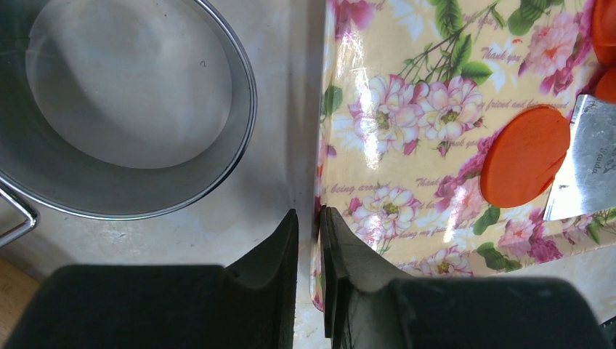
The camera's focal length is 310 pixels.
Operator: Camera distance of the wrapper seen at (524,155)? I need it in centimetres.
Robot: Around 18.0 centimetres.
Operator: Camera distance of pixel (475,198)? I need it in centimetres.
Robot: Pixel (475,198) sits about 18.8 centimetres away.
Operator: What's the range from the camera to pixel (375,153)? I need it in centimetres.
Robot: About 15.2 centimetres from the camera.
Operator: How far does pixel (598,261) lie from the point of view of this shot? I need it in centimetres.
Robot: Roughly 29.2 centimetres.
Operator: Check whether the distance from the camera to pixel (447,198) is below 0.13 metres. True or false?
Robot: False.
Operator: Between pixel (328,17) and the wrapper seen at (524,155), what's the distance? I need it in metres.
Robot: That's roughly 0.140 metres.
